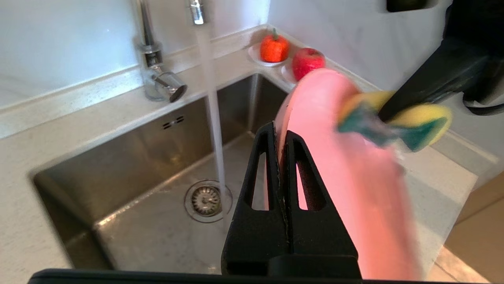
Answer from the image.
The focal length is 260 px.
What is the direct line distance between the drain strainer at x=203, y=198 and the small orange ornament at x=275, y=43? Measure in mm.
Around 436mm.
Say the depth of the small orange ornament. Measure in mm.
About 640mm.
What depth does the camera see the drain strainer at x=203, y=198 at? Measure in mm.
Looks like 676mm.
Quick check: the small orange ornament wider than 31mm? Answer yes or no.
Yes
Need depth of the chrome tap at x=165, y=87 from the camera. Measure in mm.
451mm or so.
The plate at x=254, y=49 — depth? Measure in mm.
The plate at x=254, y=49 sits about 698mm away.
